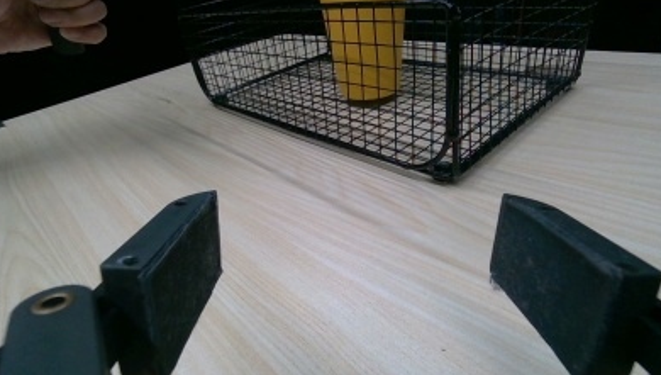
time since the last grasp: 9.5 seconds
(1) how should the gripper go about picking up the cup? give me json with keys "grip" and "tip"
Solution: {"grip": "gentle, around the sides", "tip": "lift it straight up so it clears the sides before moving across"}
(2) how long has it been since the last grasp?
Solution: 9.5 seconds
(3) how far away is the cup at (363, 39) from the basket at (455, 83)
Solution: 15.0 cm
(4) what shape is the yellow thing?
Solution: it's round and tapered, getting narrower towards the bottom.
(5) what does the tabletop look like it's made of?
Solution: pale wood or wood-look laminate
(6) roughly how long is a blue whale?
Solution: a fully grown blue whale is usually around 25 metres long.
